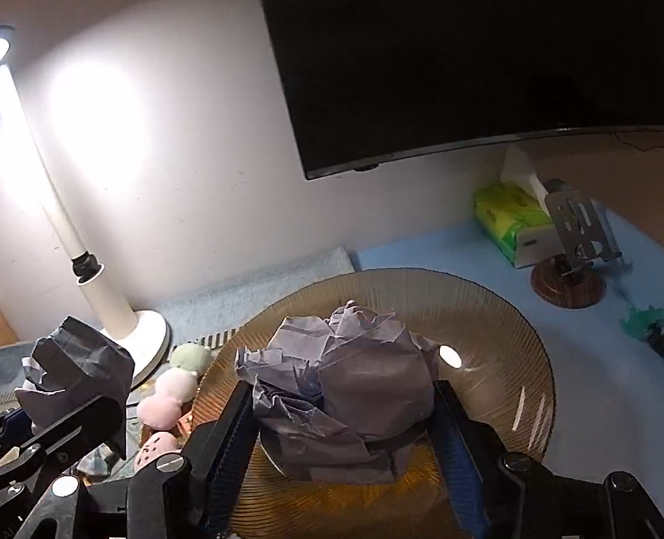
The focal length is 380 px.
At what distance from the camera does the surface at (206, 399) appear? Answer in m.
0.276m
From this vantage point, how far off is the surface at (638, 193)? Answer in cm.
52.0cm
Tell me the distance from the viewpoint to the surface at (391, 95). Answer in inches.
12.7in
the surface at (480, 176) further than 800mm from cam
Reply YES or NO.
NO
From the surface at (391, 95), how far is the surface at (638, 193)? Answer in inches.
21.7in
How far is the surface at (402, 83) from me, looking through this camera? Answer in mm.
318mm
